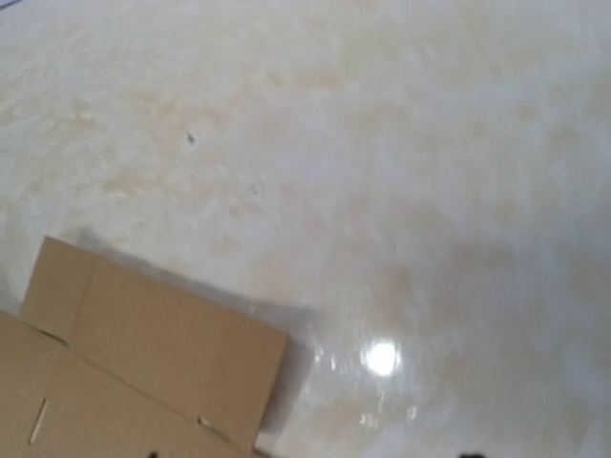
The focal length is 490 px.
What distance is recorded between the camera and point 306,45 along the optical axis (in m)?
0.301

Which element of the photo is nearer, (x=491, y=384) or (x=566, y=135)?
(x=491, y=384)

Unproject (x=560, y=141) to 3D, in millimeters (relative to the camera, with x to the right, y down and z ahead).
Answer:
(126, -42, 217)

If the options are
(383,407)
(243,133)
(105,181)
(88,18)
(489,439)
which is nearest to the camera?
(489,439)

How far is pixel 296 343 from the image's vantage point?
227 mm

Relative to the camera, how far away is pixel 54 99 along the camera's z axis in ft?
1.281

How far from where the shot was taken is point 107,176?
1.057 ft

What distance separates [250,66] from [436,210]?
6.42 inches

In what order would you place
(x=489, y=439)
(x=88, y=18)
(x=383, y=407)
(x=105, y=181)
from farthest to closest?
(x=88, y=18), (x=105, y=181), (x=383, y=407), (x=489, y=439)

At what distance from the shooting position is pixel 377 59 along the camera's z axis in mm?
276

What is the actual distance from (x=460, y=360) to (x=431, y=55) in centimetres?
16.8

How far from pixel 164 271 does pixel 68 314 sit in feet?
0.238

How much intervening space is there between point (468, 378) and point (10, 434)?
0.273 metres

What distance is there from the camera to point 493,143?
0.754 feet

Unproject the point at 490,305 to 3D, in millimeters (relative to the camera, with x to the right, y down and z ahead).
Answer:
(82, 33, 202)

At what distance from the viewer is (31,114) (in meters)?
0.397

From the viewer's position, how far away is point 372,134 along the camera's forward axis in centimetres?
25.7

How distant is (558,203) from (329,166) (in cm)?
11.7

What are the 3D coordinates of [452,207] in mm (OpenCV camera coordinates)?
(72, -10, 225)

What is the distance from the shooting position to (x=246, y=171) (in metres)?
0.278

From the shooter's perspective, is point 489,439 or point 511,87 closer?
point 489,439

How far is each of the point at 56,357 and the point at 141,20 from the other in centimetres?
28.2

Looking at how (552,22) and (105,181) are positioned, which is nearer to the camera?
(552,22)
